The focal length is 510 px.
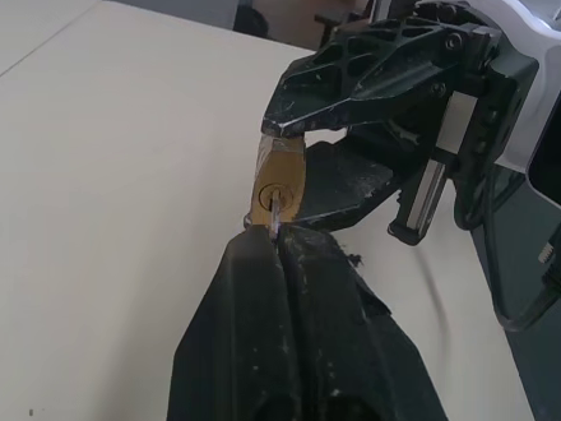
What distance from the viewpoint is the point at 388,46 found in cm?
13.7

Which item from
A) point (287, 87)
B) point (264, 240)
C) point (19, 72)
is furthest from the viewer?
point (19, 72)

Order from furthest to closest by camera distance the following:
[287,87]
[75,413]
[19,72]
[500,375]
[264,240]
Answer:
1. [19,72]
2. [500,375]
3. [75,413]
4. [287,87]
5. [264,240]

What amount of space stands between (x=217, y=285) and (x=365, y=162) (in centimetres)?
11.4

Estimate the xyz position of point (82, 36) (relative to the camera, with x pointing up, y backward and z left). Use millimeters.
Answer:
(167, -462, 190)

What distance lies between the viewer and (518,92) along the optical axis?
0.155 m

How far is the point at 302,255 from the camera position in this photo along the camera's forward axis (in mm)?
77

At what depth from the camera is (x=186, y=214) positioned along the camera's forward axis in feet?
0.997

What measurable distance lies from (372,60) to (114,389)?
0.547 ft

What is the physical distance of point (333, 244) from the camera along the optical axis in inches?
3.29

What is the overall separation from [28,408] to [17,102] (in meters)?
0.240

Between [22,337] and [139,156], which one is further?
[139,156]

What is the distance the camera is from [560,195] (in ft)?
0.544

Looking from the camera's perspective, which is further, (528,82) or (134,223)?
(134,223)

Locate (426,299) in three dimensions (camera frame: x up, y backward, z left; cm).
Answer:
(-5.2, -30.8, -8.5)

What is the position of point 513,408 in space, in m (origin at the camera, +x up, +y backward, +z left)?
(-0.099, -0.263, -0.115)

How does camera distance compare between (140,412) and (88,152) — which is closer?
(140,412)

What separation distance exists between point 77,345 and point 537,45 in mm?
212

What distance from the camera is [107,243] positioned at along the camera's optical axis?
26.9 cm

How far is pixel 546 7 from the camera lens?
18.6 centimetres

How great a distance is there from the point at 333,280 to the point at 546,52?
0.132 metres

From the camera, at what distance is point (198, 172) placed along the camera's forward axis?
339 millimetres

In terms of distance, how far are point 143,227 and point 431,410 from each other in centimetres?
24.2
